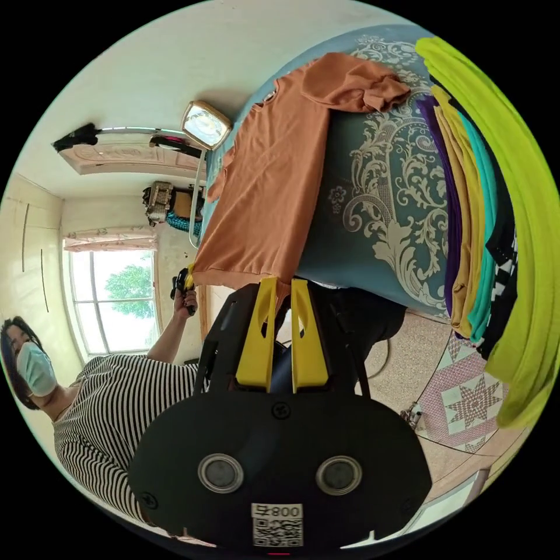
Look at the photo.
From where this photo was taken, how far away is point (173, 161) (cm)?
140

How far are point (348, 233) and point (375, 250) from each other (cm)?
6

Distance of point (343, 176) from the lens (cm)?
27

the depth at point (375, 250) (cm)?
23

